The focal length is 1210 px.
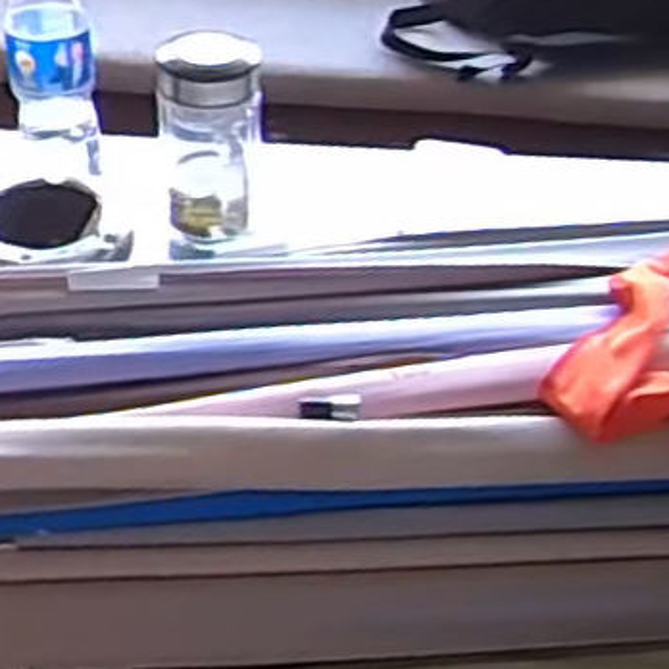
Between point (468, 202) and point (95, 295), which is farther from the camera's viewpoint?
point (468, 202)

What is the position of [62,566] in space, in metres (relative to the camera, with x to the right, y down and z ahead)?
(-0.155, 0.132, 0.689)

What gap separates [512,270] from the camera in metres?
0.873

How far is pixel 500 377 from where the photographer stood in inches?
27.90

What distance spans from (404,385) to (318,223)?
42.35 inches

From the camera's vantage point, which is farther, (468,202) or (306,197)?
(306,197)

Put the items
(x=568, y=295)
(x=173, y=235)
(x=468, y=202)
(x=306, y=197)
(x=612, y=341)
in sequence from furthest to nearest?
(x=306, y=197)
(x=468, y=202)
(x=173, y=235)
(x=568, y=295)
(x=612, y=341)

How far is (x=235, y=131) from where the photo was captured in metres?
0.896

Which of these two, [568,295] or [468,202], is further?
[468,202]

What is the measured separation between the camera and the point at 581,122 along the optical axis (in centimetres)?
146.1

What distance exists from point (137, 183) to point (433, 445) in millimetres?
386

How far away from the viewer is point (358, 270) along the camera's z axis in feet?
2.792

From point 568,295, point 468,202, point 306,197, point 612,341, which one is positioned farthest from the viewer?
point 306,197

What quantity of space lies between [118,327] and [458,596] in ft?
0.890

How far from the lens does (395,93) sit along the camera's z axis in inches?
55.04

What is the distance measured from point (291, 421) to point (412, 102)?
78.0 cm

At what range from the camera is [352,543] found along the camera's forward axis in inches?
27.94

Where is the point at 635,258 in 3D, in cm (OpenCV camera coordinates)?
(21.1, -5.3, 85.6)

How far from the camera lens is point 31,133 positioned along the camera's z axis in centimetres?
95.5

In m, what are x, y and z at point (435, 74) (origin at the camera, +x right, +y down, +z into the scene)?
(0.114, -0.294, 1.374)

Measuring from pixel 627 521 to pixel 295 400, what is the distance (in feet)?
0.694

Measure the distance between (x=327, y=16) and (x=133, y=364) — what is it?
805mm

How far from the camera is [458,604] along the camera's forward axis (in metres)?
0.714
